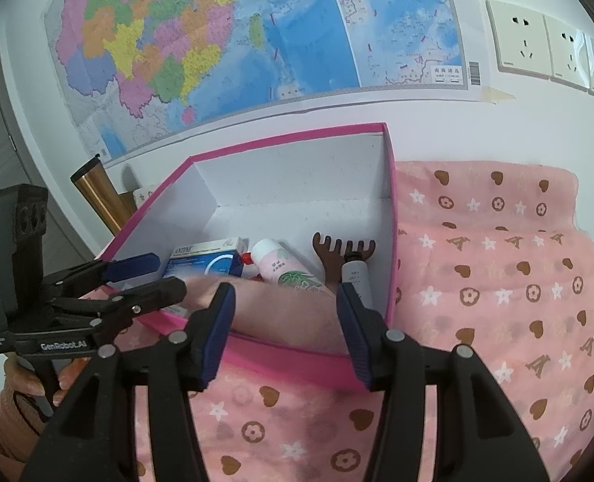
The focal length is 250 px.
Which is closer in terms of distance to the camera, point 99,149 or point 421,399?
point 421,399

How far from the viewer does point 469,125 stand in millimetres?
220

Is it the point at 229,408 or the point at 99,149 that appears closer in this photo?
the point at 229,408

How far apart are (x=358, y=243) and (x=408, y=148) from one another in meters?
0.142

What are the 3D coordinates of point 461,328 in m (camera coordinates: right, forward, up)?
(0.144, 0.172, -0.078)

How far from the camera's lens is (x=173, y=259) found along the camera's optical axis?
0.306 meters

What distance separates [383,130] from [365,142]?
27mm

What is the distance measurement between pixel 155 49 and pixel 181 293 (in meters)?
0.388

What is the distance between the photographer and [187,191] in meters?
0.347

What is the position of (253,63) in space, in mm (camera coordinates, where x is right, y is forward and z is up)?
(-53, 256, 227)

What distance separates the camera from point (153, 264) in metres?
0.211

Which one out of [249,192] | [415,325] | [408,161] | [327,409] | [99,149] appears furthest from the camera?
[99,149]

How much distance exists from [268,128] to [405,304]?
284 millimetres

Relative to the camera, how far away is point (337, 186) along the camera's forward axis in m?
0.320

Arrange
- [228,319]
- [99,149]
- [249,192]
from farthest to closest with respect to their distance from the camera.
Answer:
1. [99,149]
2. [249,192]
3. [228,319]

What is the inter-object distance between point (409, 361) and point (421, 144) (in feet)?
0.917

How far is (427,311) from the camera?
0.638 ft

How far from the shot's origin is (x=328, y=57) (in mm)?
226

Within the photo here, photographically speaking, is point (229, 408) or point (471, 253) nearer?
point (229, 408)

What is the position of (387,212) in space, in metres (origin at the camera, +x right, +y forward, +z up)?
(0.111, 0.291, 0.034)

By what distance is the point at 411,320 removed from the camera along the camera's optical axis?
195 mm

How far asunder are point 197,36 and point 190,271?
1.065ft

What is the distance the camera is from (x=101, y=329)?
0.303 feet
